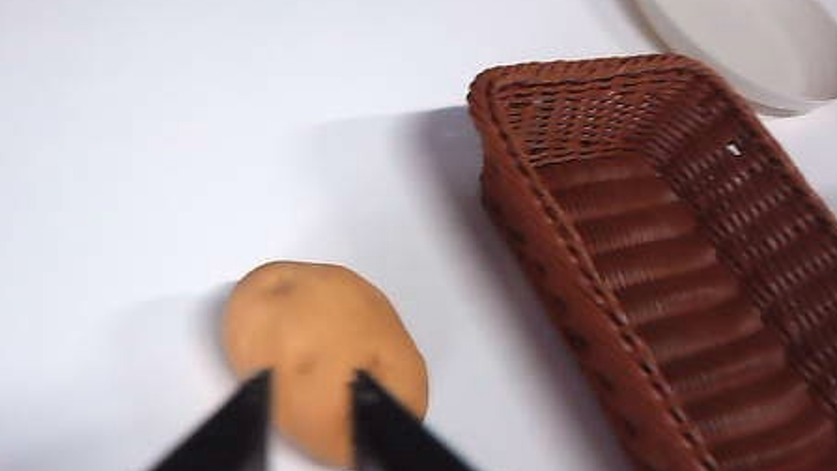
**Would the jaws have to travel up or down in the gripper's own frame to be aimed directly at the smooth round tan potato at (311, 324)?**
Move the gripper down.

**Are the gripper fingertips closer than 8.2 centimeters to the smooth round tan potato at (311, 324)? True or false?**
false

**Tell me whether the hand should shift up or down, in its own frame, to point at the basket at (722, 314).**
You'd move down.

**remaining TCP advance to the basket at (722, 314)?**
About 11.1 inches along the axis.

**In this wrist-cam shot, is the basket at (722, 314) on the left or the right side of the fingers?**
I'm going with right.

